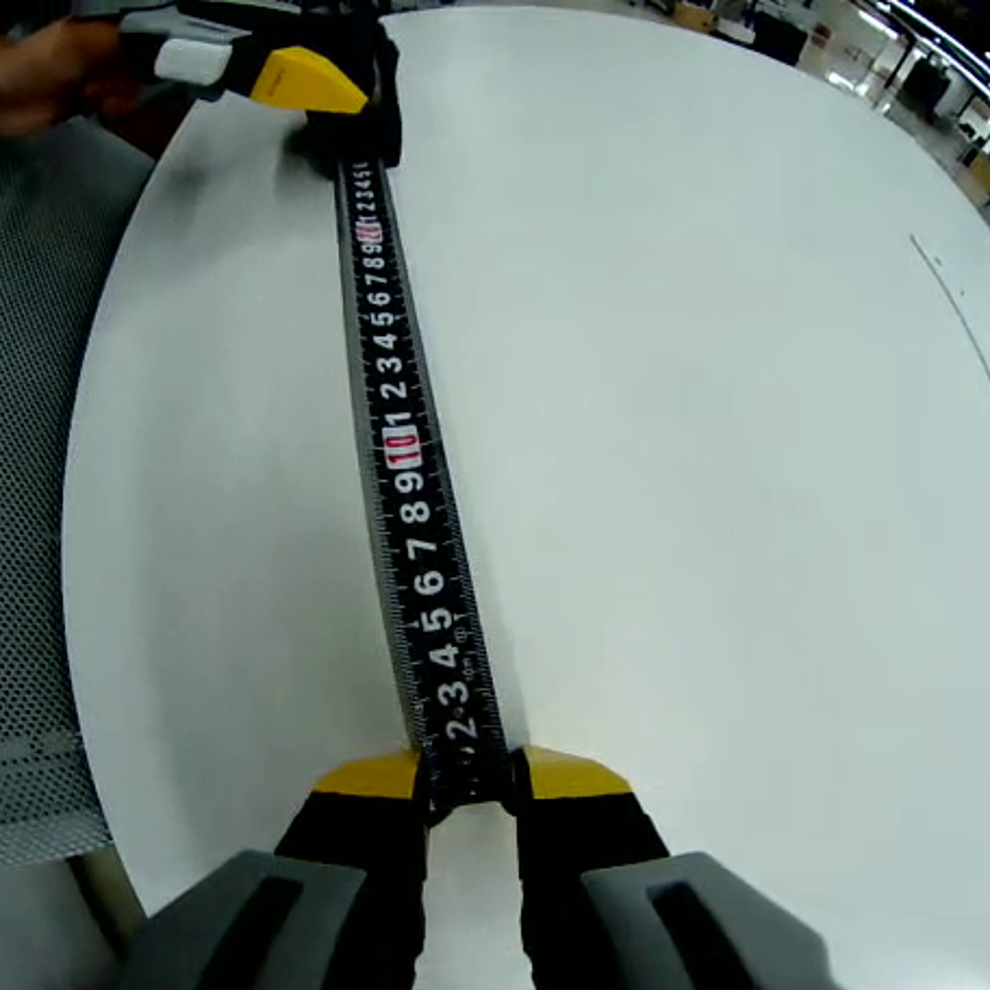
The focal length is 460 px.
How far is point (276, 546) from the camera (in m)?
0.142
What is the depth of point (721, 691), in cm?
12.9
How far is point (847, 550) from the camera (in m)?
0.136
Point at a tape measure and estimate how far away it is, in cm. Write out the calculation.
Position in the image: (422, 554)
Edges: (366, 495), (447, 478)
Size in pixels = √((447 − 366)² + (495 − 478)²) = 83 px
Physical size ≈ 2.3 cm
Depth = focal length × physical size / size in pixels = 460 × 2.3 / 83 = 12.7 cm
